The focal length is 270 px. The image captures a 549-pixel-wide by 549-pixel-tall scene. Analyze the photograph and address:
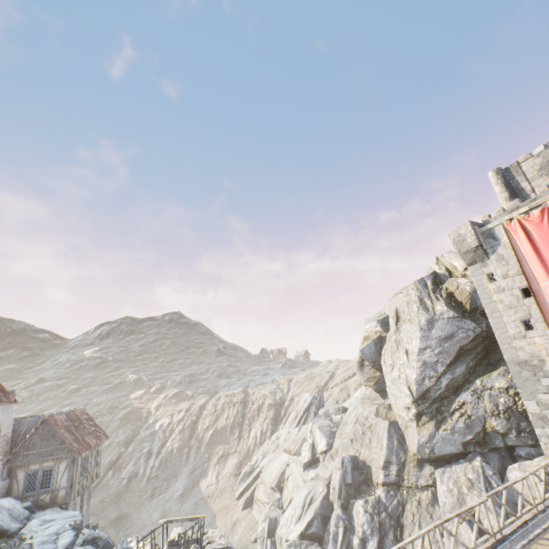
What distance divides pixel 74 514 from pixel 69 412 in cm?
916

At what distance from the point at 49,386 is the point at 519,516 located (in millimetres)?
91717

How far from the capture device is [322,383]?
61219 mm

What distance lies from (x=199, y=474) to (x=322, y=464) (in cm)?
2255

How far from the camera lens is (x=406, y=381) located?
2336 centimetres

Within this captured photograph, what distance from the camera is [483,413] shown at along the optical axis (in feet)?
63.0

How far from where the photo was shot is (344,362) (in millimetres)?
75500

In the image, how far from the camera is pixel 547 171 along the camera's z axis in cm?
2000

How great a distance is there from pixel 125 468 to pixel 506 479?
47880 mm

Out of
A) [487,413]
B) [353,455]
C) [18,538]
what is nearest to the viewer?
[18,538]

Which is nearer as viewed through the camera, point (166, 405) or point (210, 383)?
point (166, 405)

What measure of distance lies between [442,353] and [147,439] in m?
50.7

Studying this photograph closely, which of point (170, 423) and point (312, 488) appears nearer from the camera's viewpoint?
point (312, 488)

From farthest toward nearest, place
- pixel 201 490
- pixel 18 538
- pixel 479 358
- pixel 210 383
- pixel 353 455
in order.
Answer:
1. pixel 210 383
2. pixel 201 490
3. pixel 353 455
4. pixel 479 358
5. pixel 18 538

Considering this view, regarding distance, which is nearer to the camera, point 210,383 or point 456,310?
point 456,310

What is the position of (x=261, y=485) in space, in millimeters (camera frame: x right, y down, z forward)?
(-1686, 26708, 34812)

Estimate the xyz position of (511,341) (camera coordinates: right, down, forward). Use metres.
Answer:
(14.89, 4.23, 17.23)

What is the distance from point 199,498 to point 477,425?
3557 centimetres

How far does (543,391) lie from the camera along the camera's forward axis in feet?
52.0

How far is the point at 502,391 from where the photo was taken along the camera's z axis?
18656 mm

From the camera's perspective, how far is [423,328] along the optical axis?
22.7 metres

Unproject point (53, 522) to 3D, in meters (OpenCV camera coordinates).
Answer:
(-12.71, 14.29, 15.80)

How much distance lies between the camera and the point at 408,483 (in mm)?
22141
